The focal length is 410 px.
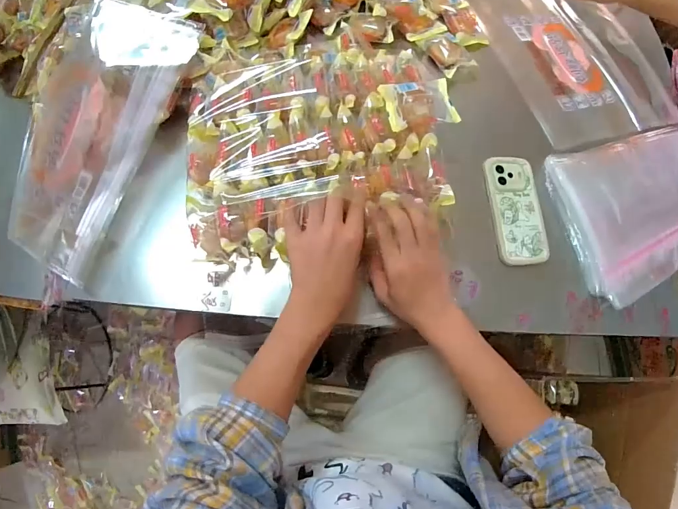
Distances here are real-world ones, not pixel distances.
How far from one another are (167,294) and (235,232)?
134 mm

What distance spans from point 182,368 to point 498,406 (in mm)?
485

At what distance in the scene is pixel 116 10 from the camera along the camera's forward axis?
0.493 metres

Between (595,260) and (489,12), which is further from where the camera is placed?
(489,12)

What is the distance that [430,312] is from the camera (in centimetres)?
43.3

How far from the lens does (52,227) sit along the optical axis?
49.2cm

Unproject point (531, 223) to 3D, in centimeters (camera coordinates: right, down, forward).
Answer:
(28.6, -5.1, 56.0)

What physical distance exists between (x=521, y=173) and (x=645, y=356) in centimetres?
83.7

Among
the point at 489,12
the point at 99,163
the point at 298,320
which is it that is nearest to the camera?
the point at 298,320

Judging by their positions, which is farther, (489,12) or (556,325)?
(489,12)

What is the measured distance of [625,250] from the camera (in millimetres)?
516

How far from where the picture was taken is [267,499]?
34.5 centimetres

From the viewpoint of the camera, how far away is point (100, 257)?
0.526 meters

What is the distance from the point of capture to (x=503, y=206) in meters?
0.564

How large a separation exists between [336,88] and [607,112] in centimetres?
52.4

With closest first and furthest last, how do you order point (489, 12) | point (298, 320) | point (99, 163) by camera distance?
point (298, 320) → point (99, 163) → point (489, 12)

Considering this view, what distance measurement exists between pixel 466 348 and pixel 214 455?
0.289 metres

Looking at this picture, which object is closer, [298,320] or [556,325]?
[298,320]

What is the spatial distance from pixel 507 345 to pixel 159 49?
1097 mm

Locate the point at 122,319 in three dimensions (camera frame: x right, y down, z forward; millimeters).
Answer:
(-682, 182, 1129)

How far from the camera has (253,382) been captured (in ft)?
1.259

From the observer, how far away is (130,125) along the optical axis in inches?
20.06

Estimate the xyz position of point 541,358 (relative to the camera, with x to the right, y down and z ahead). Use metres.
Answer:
(0.623, 0.318, 1.118)
